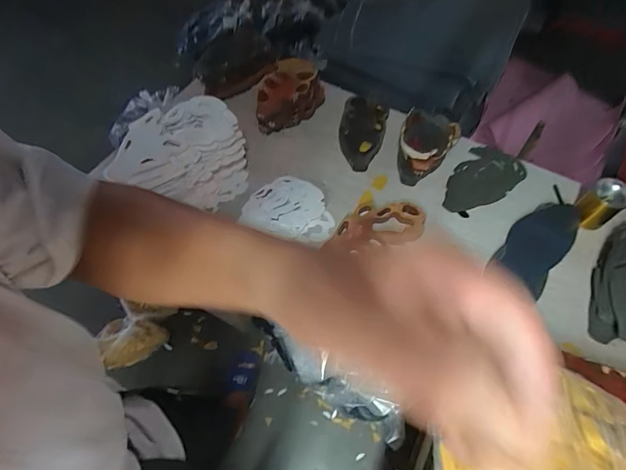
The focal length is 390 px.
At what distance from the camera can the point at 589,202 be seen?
0.778 meters

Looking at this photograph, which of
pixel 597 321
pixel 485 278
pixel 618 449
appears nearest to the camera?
pixel 485 278

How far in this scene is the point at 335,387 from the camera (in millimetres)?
1084

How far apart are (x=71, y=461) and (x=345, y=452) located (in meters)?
1.138

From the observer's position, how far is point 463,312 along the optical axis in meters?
0.146

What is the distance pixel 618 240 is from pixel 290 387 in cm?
105.2

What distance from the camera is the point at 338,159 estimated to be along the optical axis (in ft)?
3.062

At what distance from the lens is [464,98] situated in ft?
4.555

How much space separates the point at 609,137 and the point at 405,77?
2.813ft

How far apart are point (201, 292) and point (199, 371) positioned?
4.137 feet

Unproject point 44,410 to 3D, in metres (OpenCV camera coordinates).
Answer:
(-0.190, 0.125, 0.294)

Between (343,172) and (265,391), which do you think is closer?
(343,172)

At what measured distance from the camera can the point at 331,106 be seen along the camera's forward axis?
990 millimetres

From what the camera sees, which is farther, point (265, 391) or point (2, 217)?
point (265, 391)

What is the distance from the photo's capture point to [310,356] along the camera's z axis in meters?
1.035

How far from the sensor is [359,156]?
927mm

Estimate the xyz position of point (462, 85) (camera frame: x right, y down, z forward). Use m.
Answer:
(0.524, -0.520, 1.321)

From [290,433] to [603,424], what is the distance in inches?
41.37

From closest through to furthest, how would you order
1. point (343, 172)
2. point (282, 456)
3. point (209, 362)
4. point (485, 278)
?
1. point (485, 278)
2. point (343, 172)
3. point (282, 456)
4. point (209, 362)

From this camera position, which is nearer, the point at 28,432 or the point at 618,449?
the point at 28,432

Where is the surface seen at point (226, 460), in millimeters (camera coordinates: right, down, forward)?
(-268, 711, 1259)

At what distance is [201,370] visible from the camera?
1.385 meters

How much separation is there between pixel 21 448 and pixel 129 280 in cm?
12.0
